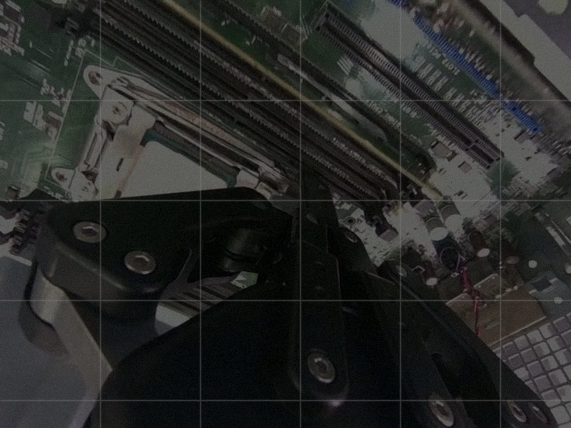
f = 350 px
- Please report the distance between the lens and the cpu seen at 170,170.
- 0.156 metres
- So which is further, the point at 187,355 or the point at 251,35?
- the point at 251,35
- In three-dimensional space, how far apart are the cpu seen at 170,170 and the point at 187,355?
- 0.109 metres
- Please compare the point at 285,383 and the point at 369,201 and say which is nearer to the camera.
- the point at 285,383
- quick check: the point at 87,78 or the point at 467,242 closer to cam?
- the point at 87,78
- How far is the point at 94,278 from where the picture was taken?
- 0.066 metres
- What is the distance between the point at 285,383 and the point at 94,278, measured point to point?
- 0.040 metres
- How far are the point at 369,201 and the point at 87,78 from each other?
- 0.129 metres
